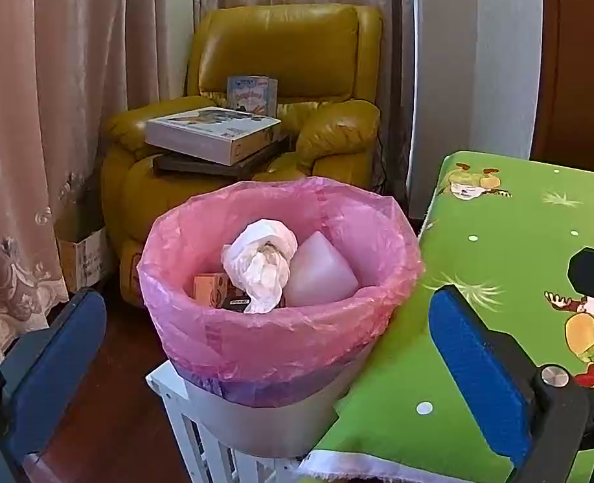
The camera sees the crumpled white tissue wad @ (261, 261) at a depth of 38.1cm.
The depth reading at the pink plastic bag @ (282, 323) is 25.5cm.
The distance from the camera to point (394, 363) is 27.7cm.
